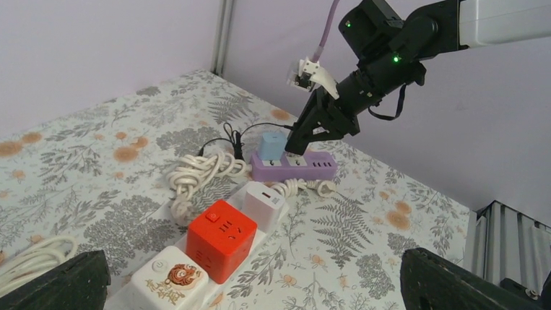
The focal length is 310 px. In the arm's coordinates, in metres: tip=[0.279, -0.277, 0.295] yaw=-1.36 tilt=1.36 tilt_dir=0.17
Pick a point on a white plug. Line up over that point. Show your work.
White plug: pixel (263, 204)
Spot straight below the gripper: below the picture
Gap right in the picture ≈ 0.058 m
Gap up in the picture ≈ 0.226 m
Picture right, in the arm's axes = (cos(yaw), sin(yaw)) = (cos(-1.36), sin(-1.36)) = (0.209, -0.978)
Picture up, in the arm's axes = (-sin(yaw), cos(yaw)) = (0.978, 0.209)
Move = gap right × picture right + gap up × picture up = 0.058 × (0.209, -0.978) + 0.226 × (0.978, 0.209) = (0.233, -0.009) m
New position = tip + move = (0.279, -0.277) + (0.233, -0.009) = (0.512, -0.286) m
Length of the move = √(0.233² + (-0.009)²) = 0.233 m
Lined up already (within 0.02 m)? 0.233 ≥ 0.02, so no
